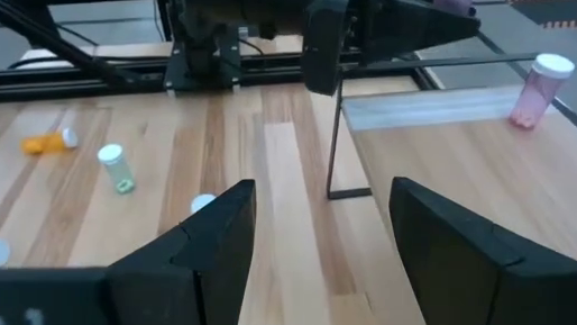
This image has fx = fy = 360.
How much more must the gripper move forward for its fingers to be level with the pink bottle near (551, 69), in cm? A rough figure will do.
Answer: 18
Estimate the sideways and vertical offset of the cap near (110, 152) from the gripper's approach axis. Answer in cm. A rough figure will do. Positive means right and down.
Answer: [-22, +11]
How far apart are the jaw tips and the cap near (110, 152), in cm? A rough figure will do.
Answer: 37
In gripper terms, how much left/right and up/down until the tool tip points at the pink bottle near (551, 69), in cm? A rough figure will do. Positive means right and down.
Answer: [+19, +0]
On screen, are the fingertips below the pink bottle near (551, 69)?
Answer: yes
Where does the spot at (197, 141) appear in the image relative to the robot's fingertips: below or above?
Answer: above
